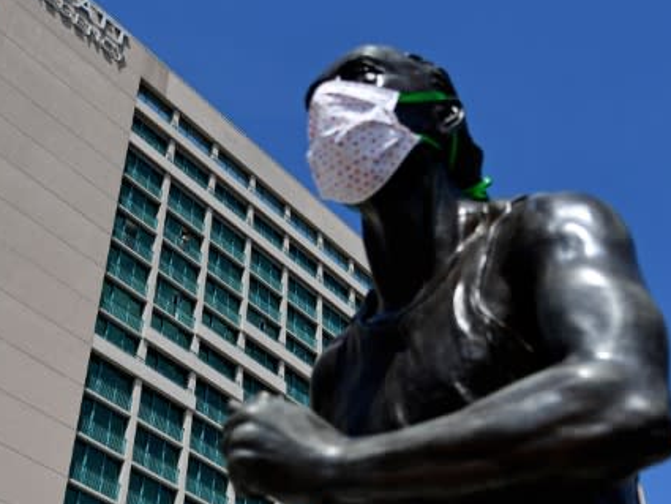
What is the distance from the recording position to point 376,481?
1.51 metres

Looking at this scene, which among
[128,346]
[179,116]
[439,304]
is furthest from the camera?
[179,116]

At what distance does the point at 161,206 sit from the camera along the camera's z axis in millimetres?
61657

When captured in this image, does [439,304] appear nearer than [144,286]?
Yes

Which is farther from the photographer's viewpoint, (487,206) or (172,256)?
(172,256)

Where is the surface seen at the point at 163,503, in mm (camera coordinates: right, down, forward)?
(-8973, 13100, 52564)

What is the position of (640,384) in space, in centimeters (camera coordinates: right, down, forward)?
(44, 19, 150)

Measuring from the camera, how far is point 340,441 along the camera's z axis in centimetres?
157

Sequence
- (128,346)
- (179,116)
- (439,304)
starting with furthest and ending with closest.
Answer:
(179,116) > (128,346) > (439,304)

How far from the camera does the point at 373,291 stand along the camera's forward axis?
216 centimetres

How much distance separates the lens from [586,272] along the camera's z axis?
1.66 m

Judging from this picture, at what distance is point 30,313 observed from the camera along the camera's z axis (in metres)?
48.0

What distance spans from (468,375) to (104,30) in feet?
205

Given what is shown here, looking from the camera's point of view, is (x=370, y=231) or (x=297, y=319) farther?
(x=297, y=319)

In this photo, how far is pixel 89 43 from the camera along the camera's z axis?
59512 mm

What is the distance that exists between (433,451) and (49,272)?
5085cm

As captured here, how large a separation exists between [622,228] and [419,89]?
53 cm

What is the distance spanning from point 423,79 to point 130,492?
2010 inches

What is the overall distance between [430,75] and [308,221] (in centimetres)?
7226

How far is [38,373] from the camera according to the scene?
4685 cm

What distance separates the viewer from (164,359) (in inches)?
2251

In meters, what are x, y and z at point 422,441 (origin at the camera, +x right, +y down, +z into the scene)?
(0.13, 0.28, 1.50)

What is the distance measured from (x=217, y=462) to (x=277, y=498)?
58372mm
